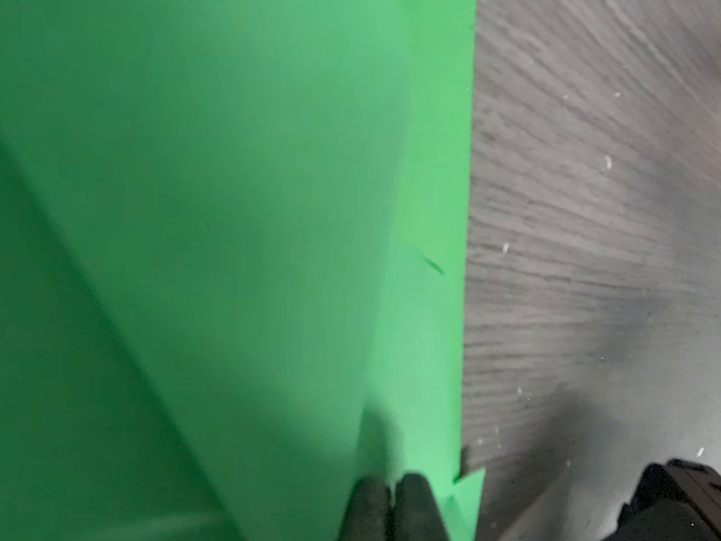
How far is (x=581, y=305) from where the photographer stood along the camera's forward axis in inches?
5.51

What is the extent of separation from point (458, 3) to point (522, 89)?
0.02 meters

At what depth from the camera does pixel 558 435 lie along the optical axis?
0.15 metres

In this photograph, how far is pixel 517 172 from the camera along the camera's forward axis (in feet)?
0.34

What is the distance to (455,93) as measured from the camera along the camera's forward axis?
84mm

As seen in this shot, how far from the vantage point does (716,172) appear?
182 mm

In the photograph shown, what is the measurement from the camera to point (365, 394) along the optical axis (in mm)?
95

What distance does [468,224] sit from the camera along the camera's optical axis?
0.10m

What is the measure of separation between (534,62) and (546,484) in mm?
110

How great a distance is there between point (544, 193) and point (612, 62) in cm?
3.1

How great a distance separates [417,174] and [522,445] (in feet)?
0.27

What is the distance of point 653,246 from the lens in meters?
0.16

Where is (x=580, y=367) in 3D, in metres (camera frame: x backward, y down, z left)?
(-0.152, 0.023, -0.059)

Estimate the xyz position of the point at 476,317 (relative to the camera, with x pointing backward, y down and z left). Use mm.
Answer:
(-109, 8, -23)

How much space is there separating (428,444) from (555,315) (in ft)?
0.14

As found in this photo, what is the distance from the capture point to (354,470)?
0.10 meters

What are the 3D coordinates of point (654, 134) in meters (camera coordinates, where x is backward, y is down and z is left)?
(-0.138, -0.033, -0.076)
